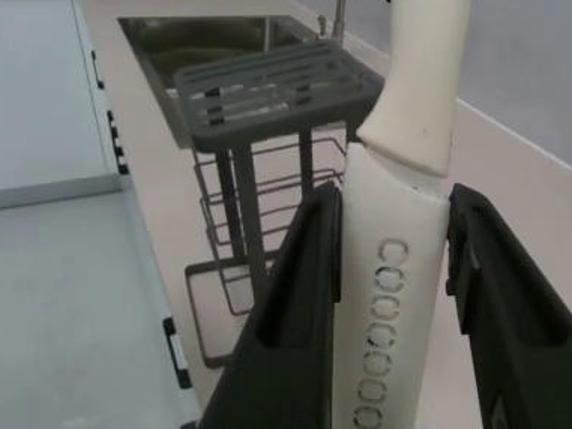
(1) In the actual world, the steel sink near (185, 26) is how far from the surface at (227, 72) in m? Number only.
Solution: 0.95
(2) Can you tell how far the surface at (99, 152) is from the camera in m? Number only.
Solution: 1.82
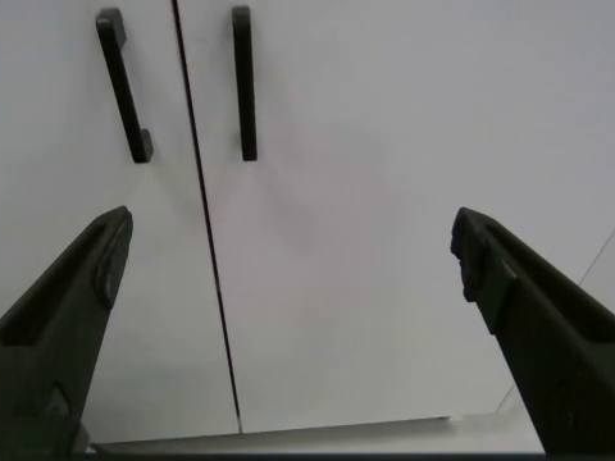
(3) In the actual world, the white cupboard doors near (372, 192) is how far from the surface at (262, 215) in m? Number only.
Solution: 0.10
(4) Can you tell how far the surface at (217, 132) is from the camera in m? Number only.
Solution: 0.31
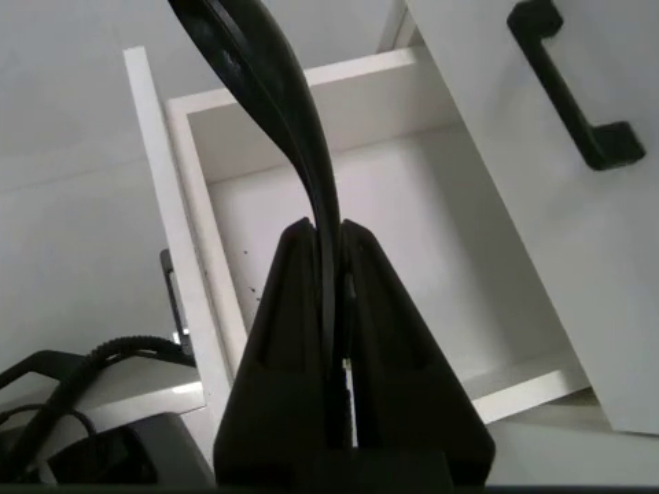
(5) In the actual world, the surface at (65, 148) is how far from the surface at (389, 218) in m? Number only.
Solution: 0.72
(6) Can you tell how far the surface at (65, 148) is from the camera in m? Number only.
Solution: 0.86
